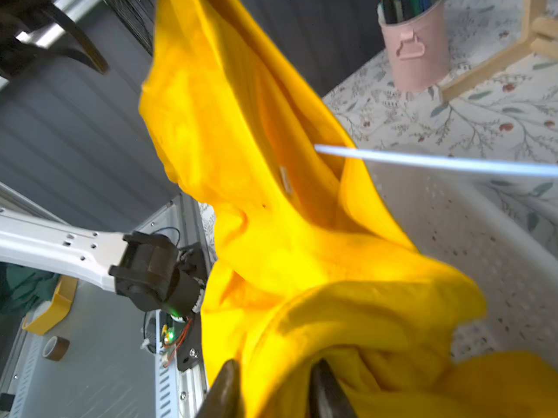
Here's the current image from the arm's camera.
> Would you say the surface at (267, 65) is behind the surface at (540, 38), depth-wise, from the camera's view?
No
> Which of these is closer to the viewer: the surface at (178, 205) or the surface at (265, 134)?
The surface at (265, 134)
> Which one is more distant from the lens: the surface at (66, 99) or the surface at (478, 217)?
The surface at (66, 99)
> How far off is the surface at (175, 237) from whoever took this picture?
About 0.636 meters
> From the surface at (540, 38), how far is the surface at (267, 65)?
About 0.475 meters
